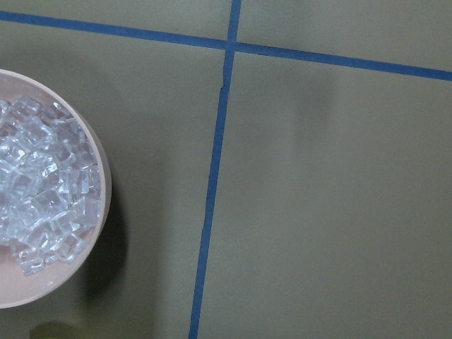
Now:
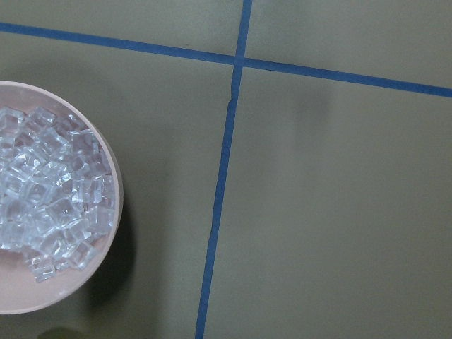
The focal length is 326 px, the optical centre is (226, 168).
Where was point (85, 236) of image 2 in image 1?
[73, 228]
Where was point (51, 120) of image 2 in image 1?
[35, 109]
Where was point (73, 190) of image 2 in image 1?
[60, 181]
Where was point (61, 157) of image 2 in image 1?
[46, 147]
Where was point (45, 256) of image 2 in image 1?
[33, 249]
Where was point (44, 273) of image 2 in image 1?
[32, 267]
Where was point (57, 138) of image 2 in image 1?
[42, 127]
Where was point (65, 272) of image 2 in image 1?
[53, 265]
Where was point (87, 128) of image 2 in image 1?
[72, 116]
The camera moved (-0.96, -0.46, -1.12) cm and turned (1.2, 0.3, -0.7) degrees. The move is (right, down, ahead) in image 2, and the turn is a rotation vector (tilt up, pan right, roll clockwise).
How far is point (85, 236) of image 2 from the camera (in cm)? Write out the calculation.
Same point in image 1: (73, 228)
Lens distortion: small
Without the rotation = (73, 228) rotated by (-1.2, -0.3, 0.7) degrees = (70, 233)
Disparity in x = 70 - 85 = -15 px
Pixels from centre = 70 - 226 = -156 px
Depth = (focal length × move right - pixels from centre × move ahead) / disparity = (326 × (-0.96) - (-156) × (-1.12)) / (-15) = (-312.96 - 174.72) / (-15) = -487.68 / (-15) = 32.5 cm
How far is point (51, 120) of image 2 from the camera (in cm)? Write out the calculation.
Same point in image 1: (35, 109)
Lens distortion: small
Without the rotation = (35, 109) rotated by (-1.2, -0.3, 0.7) degrees = (34, 114)
Disparity in x = 34 - 51 = -17 px
Pixels from centre = 34 - 226 = -192 px
Depth = (focal length × move right - pixels from centre × move ahead) / disparity = (326 × (-0.96) - (-192) × (-1.12)) / (-17) = (-312.96 - 215.04) / (-17) = -528 / (-17) = 31.1 cm
